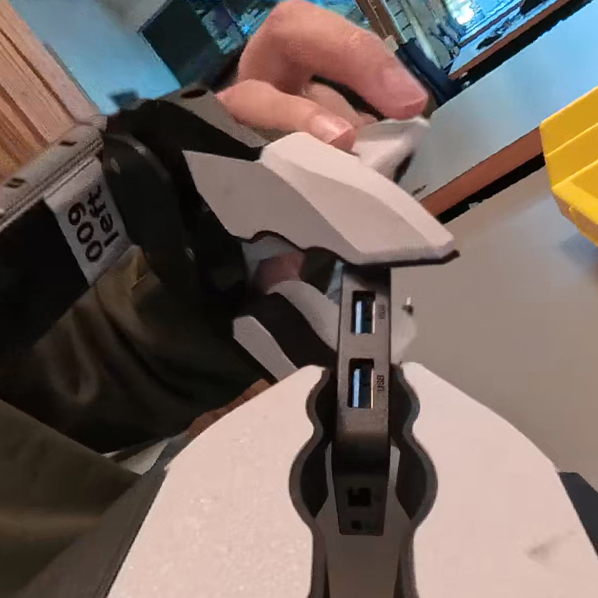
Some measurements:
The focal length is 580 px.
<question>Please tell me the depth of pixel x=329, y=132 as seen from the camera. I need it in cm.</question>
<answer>I'd say 18.5 centimetres.</answer>
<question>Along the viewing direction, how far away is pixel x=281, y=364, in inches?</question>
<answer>8.8 inches.</answer>
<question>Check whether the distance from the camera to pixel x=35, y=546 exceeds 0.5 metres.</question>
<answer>no</answer>
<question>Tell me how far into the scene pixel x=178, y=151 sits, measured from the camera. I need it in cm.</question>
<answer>That's 19.9 centimetres.</answer>
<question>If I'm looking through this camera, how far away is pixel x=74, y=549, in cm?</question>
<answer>7.9 centimetres or so.</answer>
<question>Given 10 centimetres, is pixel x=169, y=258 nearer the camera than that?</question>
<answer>no</answer>
